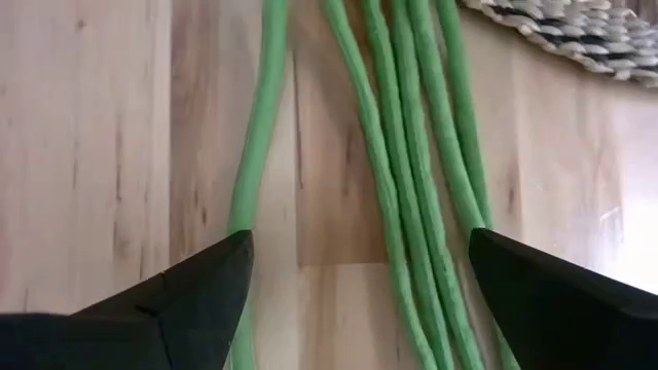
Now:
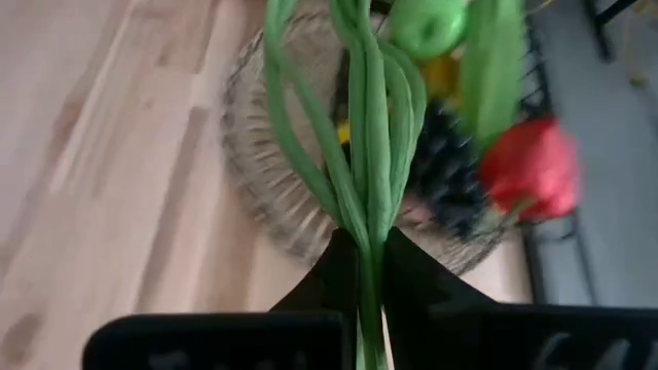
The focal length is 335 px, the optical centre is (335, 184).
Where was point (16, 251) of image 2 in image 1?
out of view
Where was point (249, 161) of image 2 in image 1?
out of view
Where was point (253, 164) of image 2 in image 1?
out of view
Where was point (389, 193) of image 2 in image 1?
moved
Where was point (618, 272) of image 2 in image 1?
out of view
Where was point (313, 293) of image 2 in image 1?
on the gripper
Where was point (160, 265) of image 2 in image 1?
[209, 92]
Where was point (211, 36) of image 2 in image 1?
out of view
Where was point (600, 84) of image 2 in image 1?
out of view
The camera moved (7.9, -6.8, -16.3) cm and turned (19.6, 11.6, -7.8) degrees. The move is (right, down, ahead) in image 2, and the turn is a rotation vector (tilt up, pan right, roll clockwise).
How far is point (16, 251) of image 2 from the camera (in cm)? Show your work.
In image 1: out of view, so can't triangulate
Depth ≈ 24.8 cm
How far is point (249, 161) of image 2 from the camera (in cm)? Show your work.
In image 1: out of view, so can't triangulate
Depth ≈ 33.0 cm
